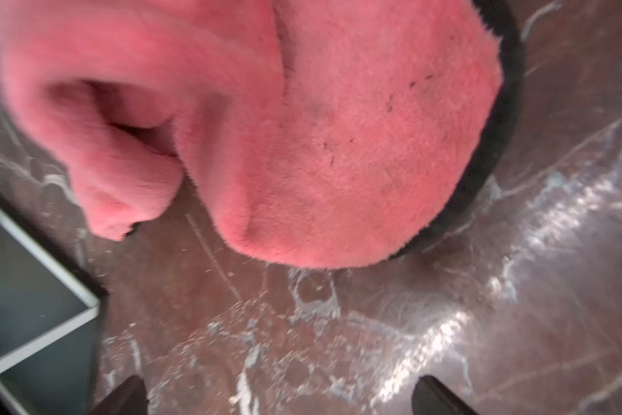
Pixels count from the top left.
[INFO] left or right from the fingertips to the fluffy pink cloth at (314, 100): right
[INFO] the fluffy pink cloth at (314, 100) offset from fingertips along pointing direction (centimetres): 6.5
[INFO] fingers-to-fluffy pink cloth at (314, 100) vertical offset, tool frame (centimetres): up 8.2
